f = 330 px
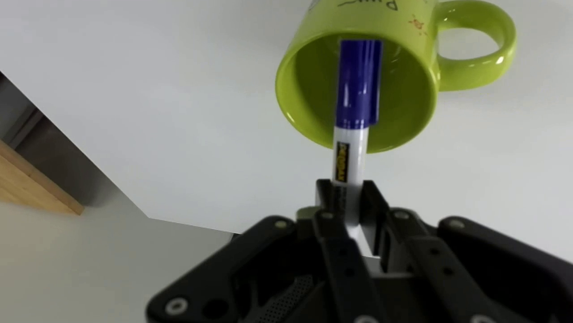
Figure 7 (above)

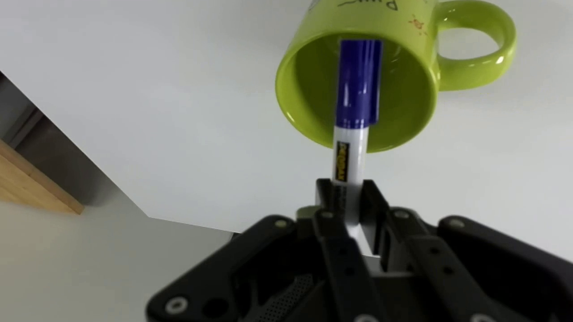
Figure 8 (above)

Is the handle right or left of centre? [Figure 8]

right

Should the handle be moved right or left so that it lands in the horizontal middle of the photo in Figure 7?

left

